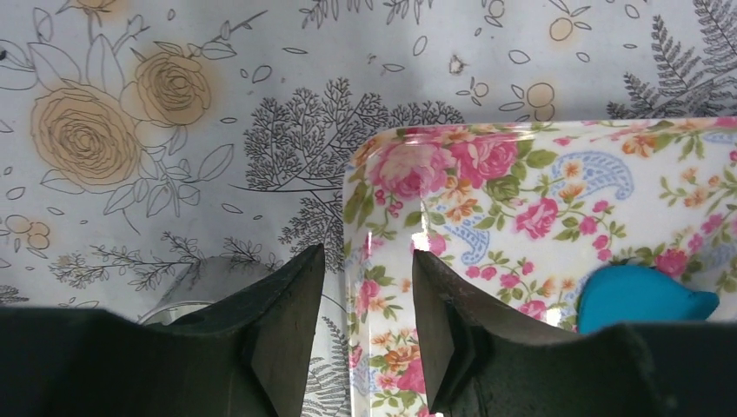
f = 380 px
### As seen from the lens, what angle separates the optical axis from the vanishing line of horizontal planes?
67°

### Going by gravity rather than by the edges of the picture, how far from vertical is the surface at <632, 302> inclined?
86°

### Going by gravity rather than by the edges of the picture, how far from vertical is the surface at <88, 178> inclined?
90°

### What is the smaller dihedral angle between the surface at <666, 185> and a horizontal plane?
1°

